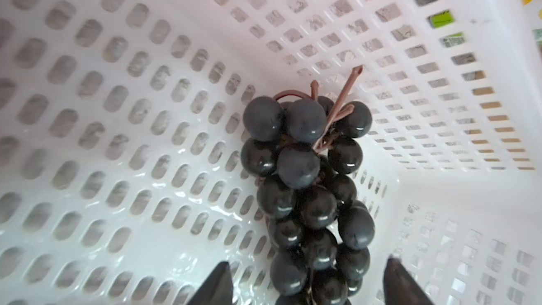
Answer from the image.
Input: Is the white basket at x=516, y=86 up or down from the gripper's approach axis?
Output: up
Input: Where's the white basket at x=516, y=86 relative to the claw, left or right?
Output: right
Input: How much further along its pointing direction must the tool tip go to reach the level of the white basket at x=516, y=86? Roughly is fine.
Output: 4 centimeters
